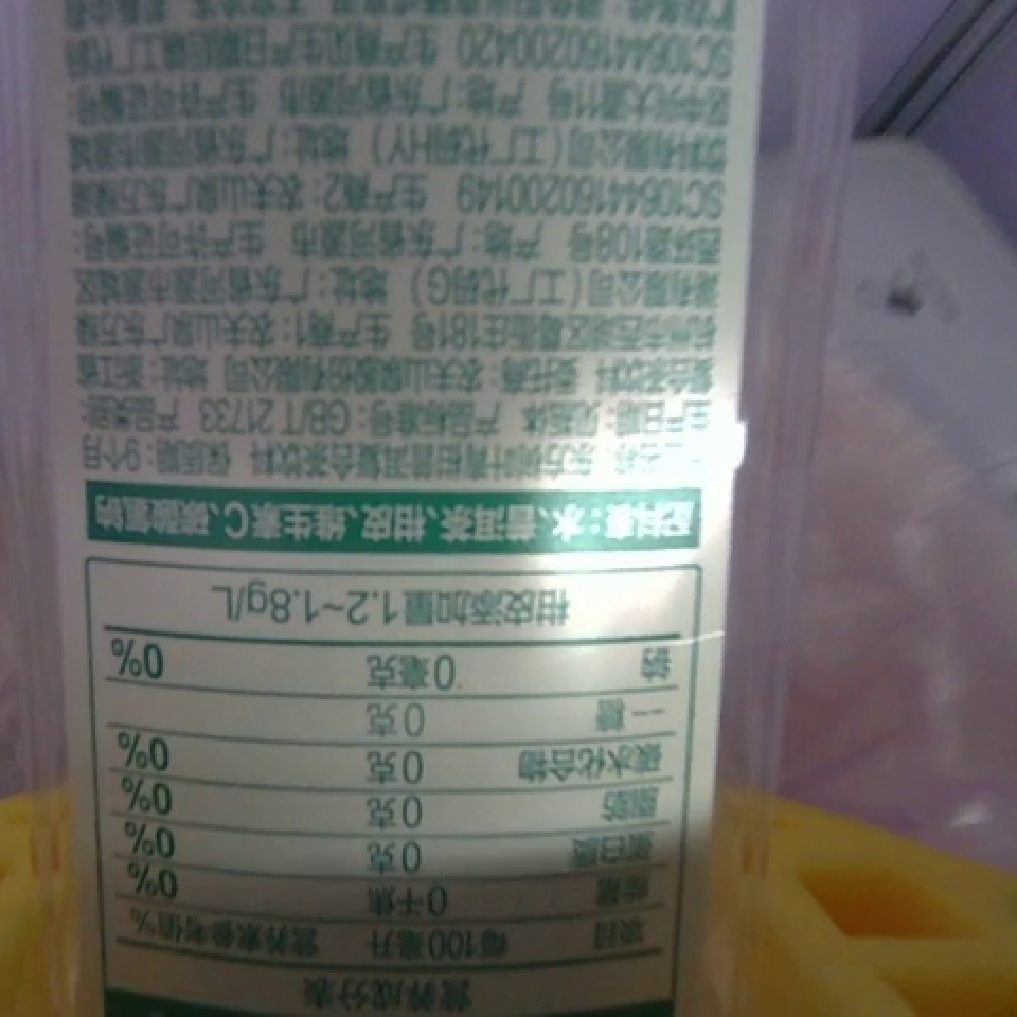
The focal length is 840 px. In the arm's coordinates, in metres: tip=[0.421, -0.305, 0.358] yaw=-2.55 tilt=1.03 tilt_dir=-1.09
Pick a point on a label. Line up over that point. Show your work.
Label: pixel (397, 263)
Spot straight below the gripper: (395, 768)
Error right in the image ~ -0.010 m
Error up in the image ~ 0.023 m
Image right, in the arm's axes = (cos(yaw), sin(yaw)) = (cos(-2.55), sin(-2.55)) = (-0.830, -0.558)
Image up, in the arm's axes = (-sin(yaw), cos(yaw)) = (0.558, -0.830)
Move = error right * image right + error up * image up = -0.010 * (-0.830, -0.558) + 0.023 * (0.558, -0.830) = (0.021, -0.014) m
New position = tip + move = (0.421, -0.305) + (0.021, -0.014) = (0.442, -0.319) m
Distance to move = sqrt(0.021**2 + (-0.014)**2) = 0.025 m
Already lined up (within 0.02 m)? 0.025 >= 0.02, so no
